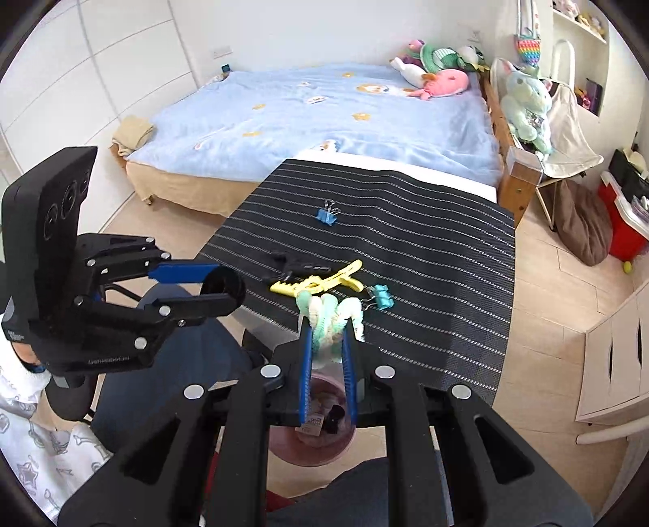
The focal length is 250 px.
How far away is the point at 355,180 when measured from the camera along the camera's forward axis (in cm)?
39.9

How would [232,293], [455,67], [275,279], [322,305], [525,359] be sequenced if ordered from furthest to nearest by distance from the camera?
1. [455,67]
2. [525,359]
3. [275,279]
4. [232,293]
5. [322,305]

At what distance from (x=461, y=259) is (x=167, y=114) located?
5.612 feet

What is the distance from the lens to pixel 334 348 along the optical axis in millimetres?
108

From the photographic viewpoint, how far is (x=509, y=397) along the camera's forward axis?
0.516 metres

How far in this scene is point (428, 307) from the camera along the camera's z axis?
0.251m

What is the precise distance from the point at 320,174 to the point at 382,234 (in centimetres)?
18.0

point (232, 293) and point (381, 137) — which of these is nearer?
point (232, 293)

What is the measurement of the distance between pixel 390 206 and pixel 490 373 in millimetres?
256

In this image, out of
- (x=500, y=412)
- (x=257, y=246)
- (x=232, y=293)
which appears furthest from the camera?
(x=500, y=412)

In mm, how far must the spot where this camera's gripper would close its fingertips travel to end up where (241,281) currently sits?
77

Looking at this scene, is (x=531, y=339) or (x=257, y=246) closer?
(x=257, y=246)

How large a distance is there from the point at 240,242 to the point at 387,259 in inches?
8.22

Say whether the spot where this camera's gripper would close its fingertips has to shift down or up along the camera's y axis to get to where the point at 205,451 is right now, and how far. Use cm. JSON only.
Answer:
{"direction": "down", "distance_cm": 1.8}

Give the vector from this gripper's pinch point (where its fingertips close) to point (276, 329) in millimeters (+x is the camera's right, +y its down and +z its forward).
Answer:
(-60, 46, 169)

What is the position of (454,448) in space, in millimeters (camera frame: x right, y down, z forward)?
(37, 52, 49)

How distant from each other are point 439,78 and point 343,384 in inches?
46.67

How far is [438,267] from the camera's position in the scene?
276 mm

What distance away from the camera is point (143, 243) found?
0.532 feet

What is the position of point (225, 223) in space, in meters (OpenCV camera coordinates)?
(-0.164, -0.066, 0.390)

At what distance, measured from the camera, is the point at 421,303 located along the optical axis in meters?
0.255

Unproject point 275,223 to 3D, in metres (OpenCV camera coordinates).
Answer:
(-0.073, -0.060, 0.366)

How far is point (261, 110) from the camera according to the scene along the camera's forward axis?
92.3 centimetres

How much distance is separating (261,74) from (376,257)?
1811 millimetres

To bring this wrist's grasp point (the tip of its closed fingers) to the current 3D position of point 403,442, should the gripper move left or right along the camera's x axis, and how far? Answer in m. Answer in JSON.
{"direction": "right", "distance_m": 0.019}

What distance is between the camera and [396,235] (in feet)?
1.037

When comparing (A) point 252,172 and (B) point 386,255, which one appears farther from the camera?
(A) point 252,172
